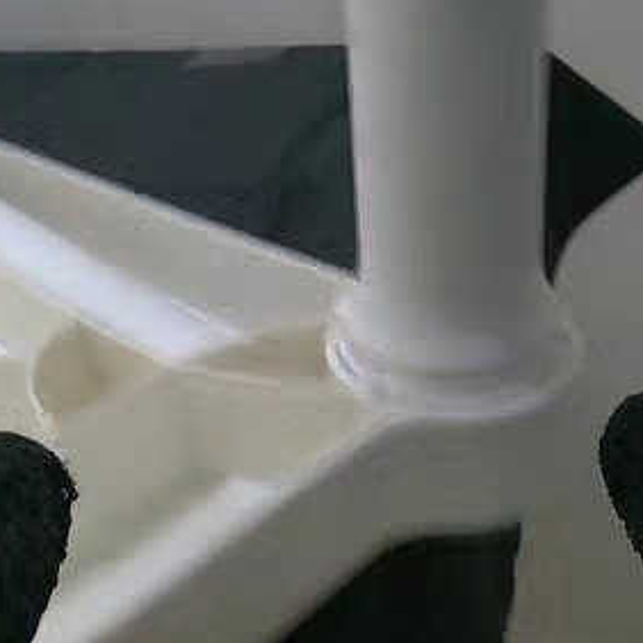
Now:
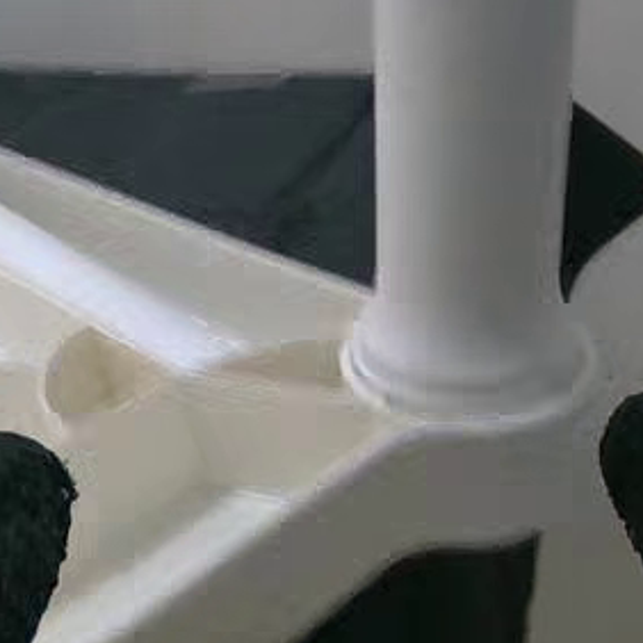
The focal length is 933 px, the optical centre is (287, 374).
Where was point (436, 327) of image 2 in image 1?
[421, 317]
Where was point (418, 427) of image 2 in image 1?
[404, 417]
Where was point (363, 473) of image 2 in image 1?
[351, 463]
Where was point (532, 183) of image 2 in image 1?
[511, 176]
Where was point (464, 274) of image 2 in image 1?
[446, 266]
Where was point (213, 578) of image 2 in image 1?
[205, 569]
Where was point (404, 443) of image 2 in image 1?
[391, 433]
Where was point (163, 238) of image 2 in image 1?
[154, 228]
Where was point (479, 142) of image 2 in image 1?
[458, 137]
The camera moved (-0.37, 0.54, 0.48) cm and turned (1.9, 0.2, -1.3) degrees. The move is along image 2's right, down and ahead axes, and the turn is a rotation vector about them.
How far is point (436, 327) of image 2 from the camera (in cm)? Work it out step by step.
Same point in image 1: (421, 317)
Lens distortion: small
With the camera's turn undone = (421, 317) rotated by (-1.9, -0.2, 1.3) degrees = (418, 351)
Shift in y = 351 - 327 = 24 px
Pixels from centre = 351 - 374 = -23 px
Depth = (focal length * move down - pixels from centre * move ahead) / shift = (933 * 0.54 - (-23) * 0.48) / 24 = (503.82 - (-11.04)) / 24 = 514.86 / 24 = 21.5 cm
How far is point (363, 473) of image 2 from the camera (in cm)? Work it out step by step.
Same point in image 1: (351, 463)
Lens distortion: small
With the camera's turn undone = (351, 463) rotated by (-1.9, -0.2, 1.3) degrees = (346, 496)
Shift in y = 496 - 473 = 23 px
Pixels from centre = 496 - 374 = 122 px
Depth = (focal length * move down - pixels from centre * move ahead) / shift = (933 * 0.54 - 122 * 0.48) / 23 = (503.82 - 58.56) / 23 = 445.26 / 23 = 19.4 cm
